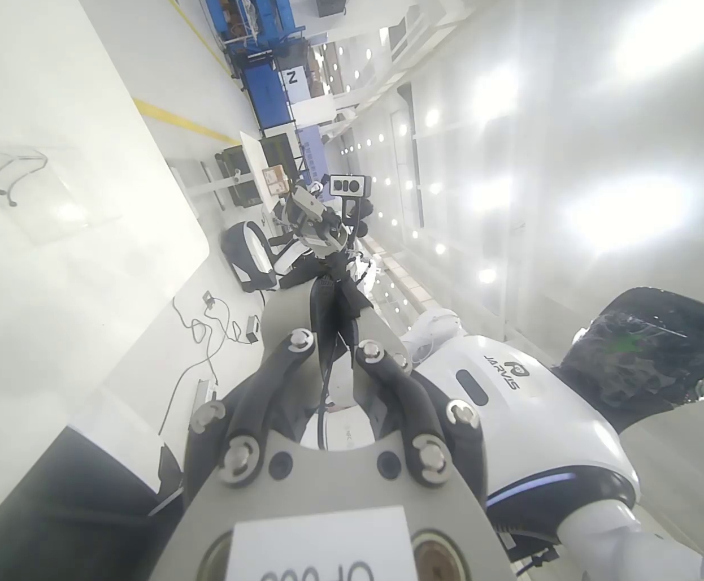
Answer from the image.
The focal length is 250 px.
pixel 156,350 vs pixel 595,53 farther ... pixel 595,53
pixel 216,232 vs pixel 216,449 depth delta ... 88.8 in
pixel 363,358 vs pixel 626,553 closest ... pixel 363,358
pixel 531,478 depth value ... 13.4 in
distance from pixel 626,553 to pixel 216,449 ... 19.3 in
